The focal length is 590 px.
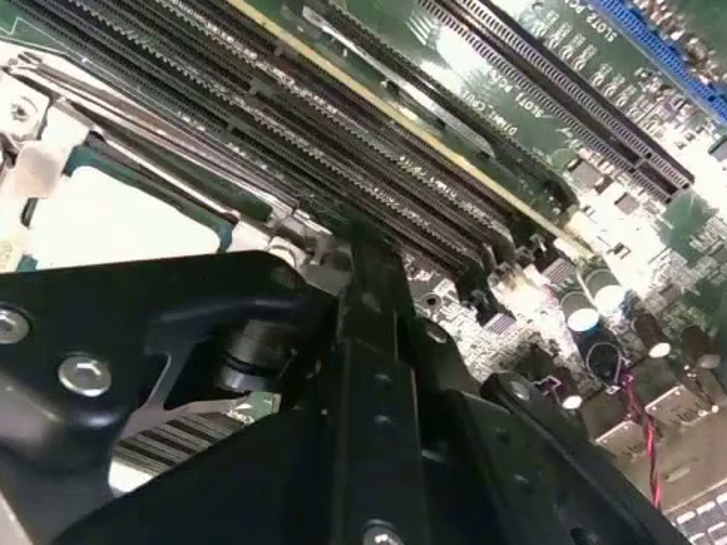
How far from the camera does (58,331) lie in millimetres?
72

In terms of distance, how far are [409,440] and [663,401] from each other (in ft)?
0.414

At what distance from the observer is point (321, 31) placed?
0.415 feet

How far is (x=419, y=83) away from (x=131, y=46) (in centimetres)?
6.4

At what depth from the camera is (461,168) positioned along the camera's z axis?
144mm

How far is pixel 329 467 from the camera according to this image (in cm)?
7.3

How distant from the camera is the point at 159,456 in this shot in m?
0.204

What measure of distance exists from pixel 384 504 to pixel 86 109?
0.113 meters

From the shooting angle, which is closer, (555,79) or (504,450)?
(504,450)

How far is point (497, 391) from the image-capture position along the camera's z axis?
117 millimetres

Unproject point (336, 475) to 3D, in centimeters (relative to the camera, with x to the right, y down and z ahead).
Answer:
(-0.3, 2.4, 7.0)

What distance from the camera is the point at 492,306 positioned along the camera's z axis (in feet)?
0.500

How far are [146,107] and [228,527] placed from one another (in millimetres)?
104

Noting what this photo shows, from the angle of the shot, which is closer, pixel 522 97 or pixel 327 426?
pixel 327 426

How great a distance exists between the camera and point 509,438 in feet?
0.301

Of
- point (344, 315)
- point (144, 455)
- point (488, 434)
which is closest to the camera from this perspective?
point (488, 434)

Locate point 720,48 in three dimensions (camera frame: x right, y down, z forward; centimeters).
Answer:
(5.1, -3.2, 8.8)

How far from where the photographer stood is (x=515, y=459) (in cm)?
8.7

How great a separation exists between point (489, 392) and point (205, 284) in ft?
0.195

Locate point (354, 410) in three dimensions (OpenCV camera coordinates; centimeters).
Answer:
(-0.1, 1.9, 8.2)

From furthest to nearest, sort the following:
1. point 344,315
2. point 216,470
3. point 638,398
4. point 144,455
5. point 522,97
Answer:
1. point 144,455
2. point 638,398
3. point 522,97
4. point 344,315
5. point 216,470

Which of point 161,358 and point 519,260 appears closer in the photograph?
point 161,358

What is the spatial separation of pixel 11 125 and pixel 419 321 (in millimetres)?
105
